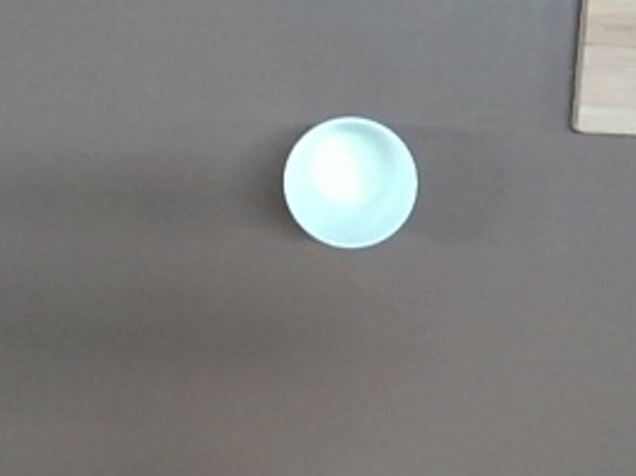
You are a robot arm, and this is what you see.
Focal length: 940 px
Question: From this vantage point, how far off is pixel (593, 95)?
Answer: 59.5 centimeters

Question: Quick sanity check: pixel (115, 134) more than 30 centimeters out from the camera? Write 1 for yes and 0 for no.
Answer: 1

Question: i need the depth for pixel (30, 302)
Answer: 65.4 centimeters

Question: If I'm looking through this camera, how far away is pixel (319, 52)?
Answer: 61.0 centimeters

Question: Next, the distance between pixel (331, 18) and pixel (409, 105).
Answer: 7.5 centimeters

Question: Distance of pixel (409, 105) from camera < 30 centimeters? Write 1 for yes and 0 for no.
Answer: 0

